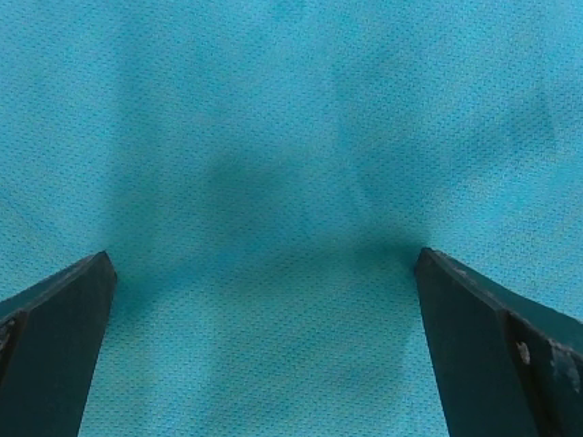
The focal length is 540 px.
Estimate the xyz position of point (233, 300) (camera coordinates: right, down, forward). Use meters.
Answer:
(-0.017, 0.023, 0.154)

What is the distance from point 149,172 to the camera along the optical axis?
0.150 metres

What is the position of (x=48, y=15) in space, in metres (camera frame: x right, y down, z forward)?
(-0.069, -0.058, 0.146)

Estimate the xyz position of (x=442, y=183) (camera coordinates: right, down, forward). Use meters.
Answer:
(0.043, -0.010, 0.153)

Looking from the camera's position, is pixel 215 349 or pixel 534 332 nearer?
pixel 534 332

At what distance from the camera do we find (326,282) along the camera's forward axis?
0.507ft

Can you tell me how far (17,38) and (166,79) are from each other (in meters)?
0.045

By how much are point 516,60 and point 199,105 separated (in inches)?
3.59

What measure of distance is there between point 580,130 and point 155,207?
4.86 inches

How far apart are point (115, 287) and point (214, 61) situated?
0.070 m

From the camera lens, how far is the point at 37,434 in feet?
0.329

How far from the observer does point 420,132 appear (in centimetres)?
15.2

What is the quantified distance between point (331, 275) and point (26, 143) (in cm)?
9.5

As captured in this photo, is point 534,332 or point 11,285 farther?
point 11,285

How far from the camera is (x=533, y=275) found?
157 millimetres

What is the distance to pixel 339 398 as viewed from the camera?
0.515 ft

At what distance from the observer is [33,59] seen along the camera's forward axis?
5.80 inches

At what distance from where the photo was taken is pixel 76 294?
12.0 cm

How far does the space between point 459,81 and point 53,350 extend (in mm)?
125

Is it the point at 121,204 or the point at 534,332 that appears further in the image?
the point at 121,204

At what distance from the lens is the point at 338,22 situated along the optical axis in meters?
0.149
